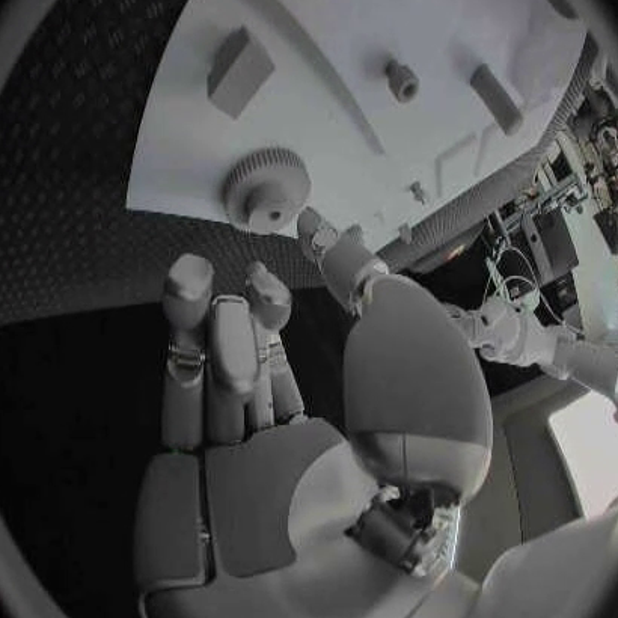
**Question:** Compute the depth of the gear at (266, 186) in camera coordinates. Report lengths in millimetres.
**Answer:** 115mm.

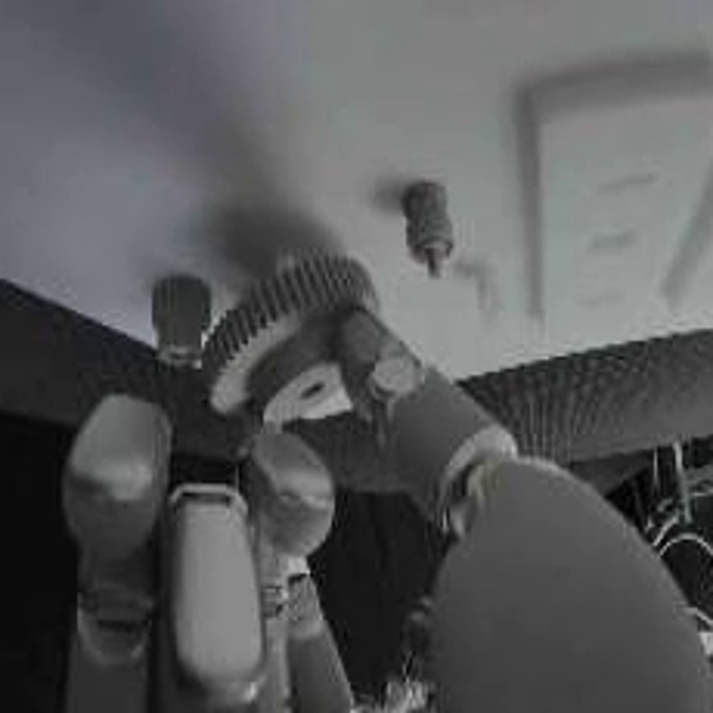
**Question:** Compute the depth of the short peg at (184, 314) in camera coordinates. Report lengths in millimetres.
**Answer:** 142mm.

